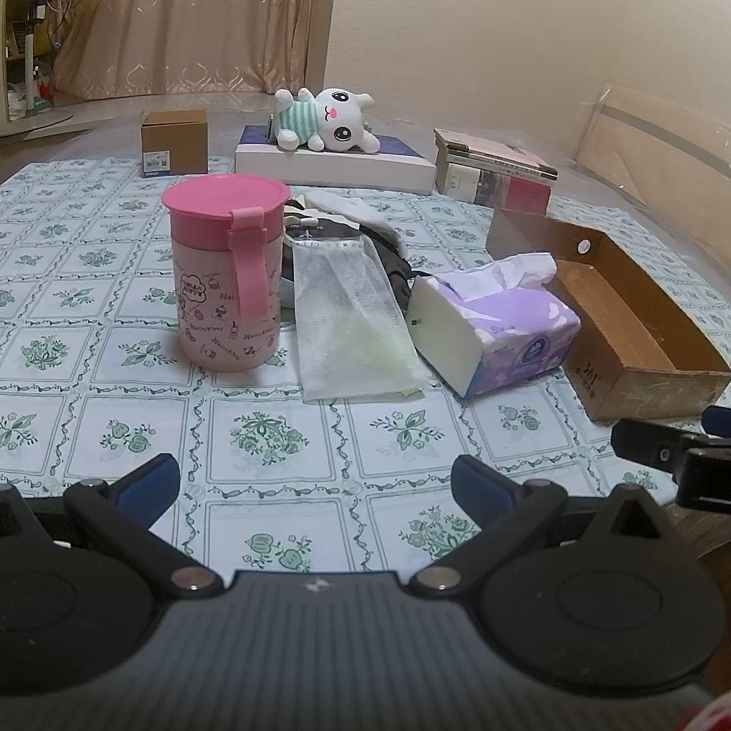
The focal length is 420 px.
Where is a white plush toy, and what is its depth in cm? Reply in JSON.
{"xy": [324, 121], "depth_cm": 62.0}
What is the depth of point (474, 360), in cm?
29.0
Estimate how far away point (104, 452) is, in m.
0.250
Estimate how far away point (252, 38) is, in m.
1.650
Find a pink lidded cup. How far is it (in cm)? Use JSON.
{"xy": [229, 286], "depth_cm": 27.8}
